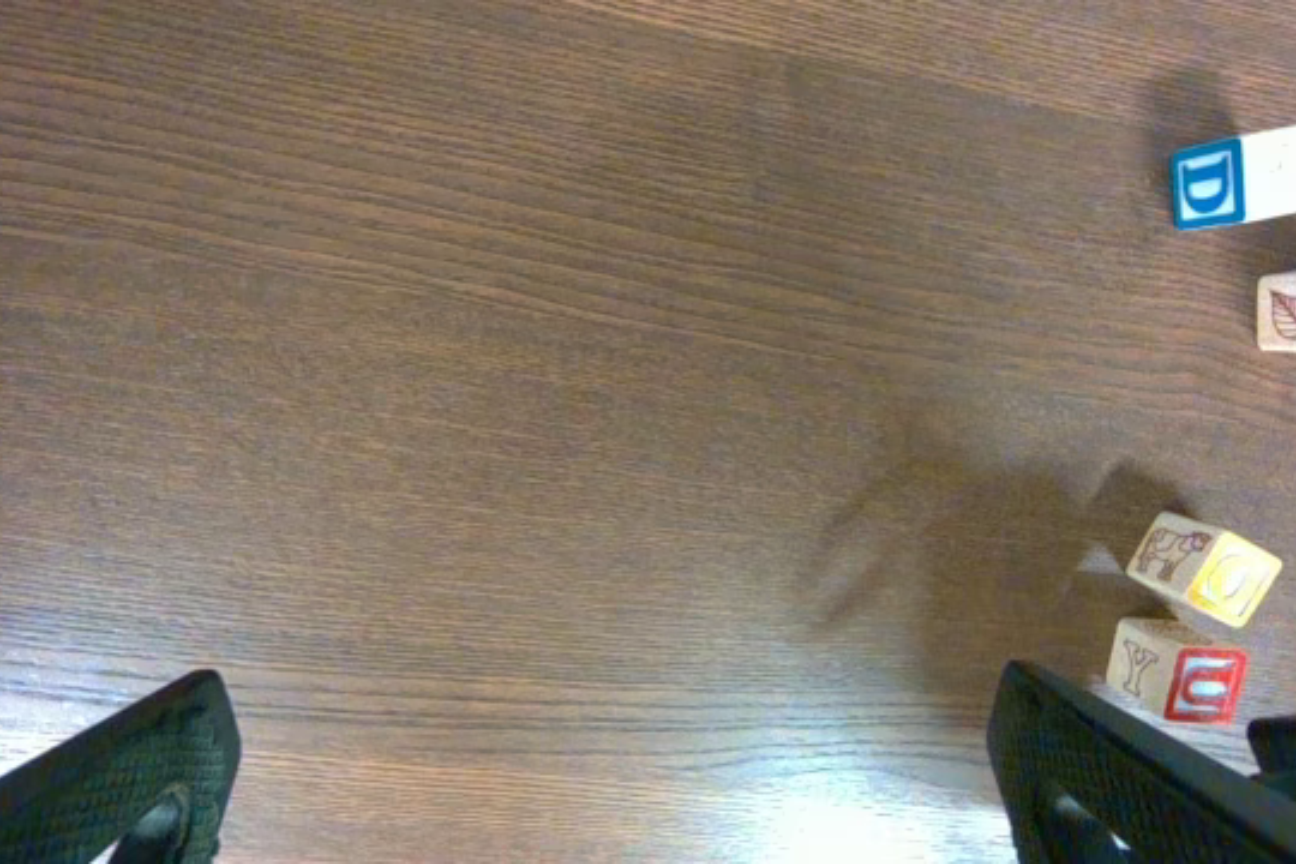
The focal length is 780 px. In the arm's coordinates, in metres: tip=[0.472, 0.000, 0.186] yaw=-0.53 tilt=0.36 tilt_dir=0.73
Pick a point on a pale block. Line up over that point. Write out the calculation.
Pale block: at (1249, 178)
Spot straight below the gripper: (556, 464)
Gap right in the picture ≈ 0.241 m
Gap up in the picture ≈ 0.104 m
Picture right, in the arm's axes = (cos(yaw), sin(yaw)) = (cos(-0.53), sin(-0.53)) = (0.863, -0.506)
Picture up, in the arm's axes = (-sin(yaw), cos(yaw)) = (0.506, 0.863)
Move = gap right × picture right + gap up × picture up = 0.241 × (0.863, -0.506) + 0.104 × (0.506, 0.863) = (0.261, -0.032) m
Goal = tip + move = (0.472, 0.000) + (0.261, -0.032) = (0.733, -0.032) m
Distance to move = √(0.261² + (-0.032)²) = 0.263 m
Lined up before moving (within 0.02 m)? 0.263 ≥ 0.02, so no
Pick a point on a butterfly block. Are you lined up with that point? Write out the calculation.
Butterfly block: at (1201, 565)
Spot straight below the gripper: (556, 464)
Gap right in the picture ≈ 0.240 m
Gap up in the picture ≈ -0.036 m
Picture right, in the arm's axes = (cos(yaw), sin(yaw)) = (cos(-0.53), sin(-0.53)) = (0.863, -0.506)
Picture up, in the arm's axes = (-sin(yaw), cos(yaw)) = (0.506, 0.863)
Move = gap right × picture right + gap up × picture up = 0.240 × (0.863, -0.506) + (-0.036) × (0.506, 0.863) = (0.189, -0.153) m
Goal = tip + move = (0.472, 0.000) + (0.189, -0.153) = (0.661, -0.153) m
Distance to move = √(0.189² + (-0.153)²) = 0.243 m
Lined up (within 0.02 m)? 0.243 ≥ 0.02, so no
